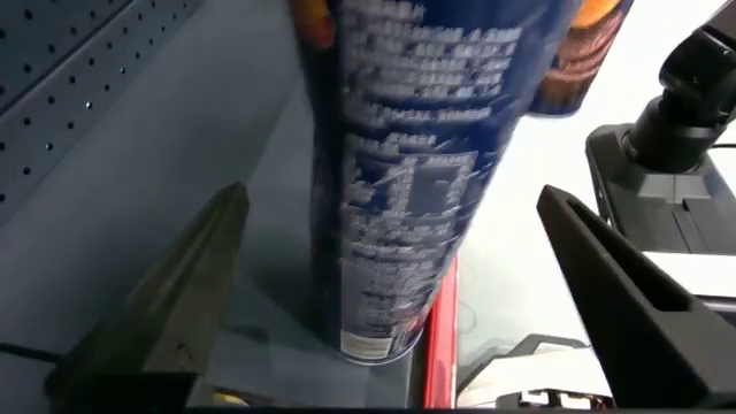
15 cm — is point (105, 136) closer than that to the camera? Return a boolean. False
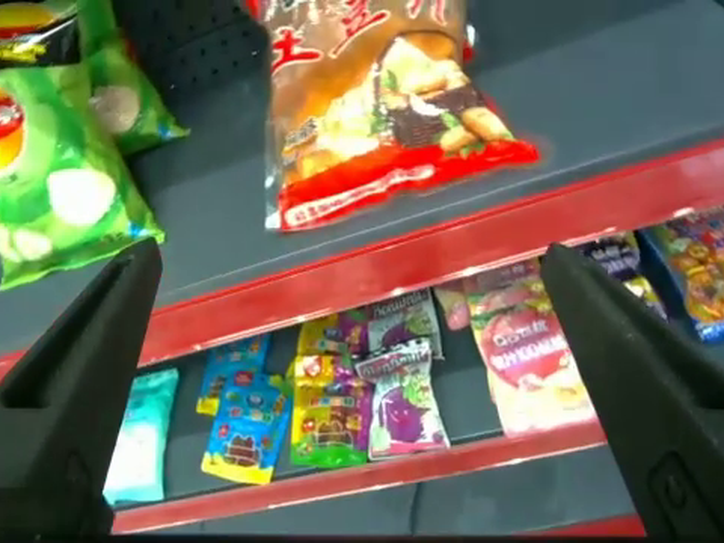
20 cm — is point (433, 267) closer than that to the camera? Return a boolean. False
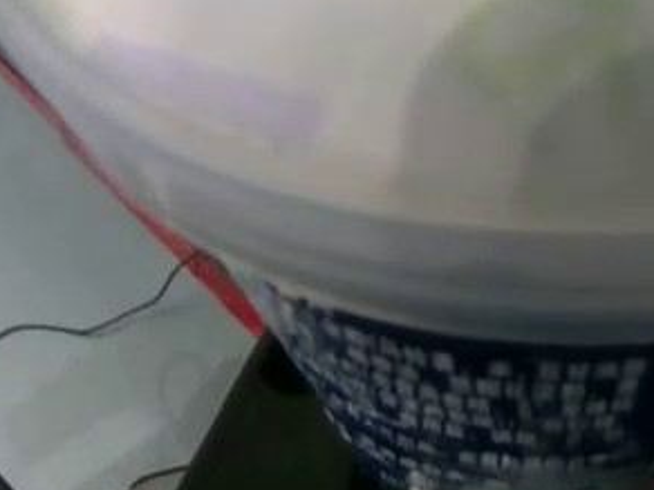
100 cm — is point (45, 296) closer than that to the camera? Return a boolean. False
